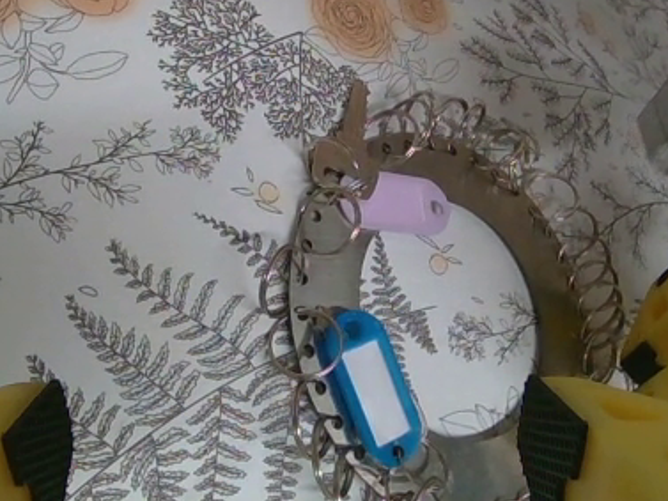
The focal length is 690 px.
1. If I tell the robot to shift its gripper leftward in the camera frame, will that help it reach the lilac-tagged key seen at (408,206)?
no
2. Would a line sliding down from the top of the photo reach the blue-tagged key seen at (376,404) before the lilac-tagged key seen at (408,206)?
no
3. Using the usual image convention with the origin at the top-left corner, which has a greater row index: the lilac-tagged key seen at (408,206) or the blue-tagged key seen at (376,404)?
the blue-tagged key
